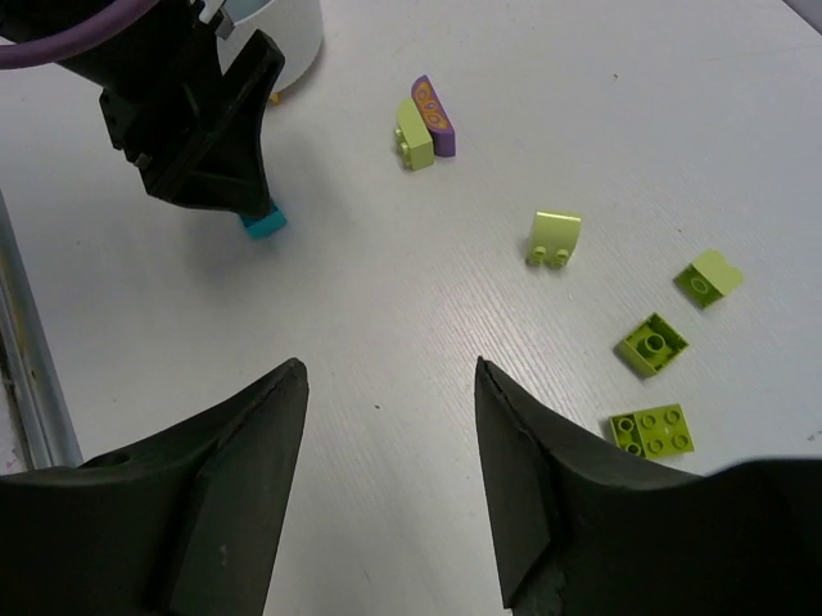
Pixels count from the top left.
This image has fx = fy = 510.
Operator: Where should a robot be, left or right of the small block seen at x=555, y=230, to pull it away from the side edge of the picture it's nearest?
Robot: Left.
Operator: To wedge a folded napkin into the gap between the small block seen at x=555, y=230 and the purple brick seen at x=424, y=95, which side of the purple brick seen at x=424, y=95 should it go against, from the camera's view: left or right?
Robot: Right.
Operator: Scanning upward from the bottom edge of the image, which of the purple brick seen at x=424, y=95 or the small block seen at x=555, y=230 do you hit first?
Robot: The small block.
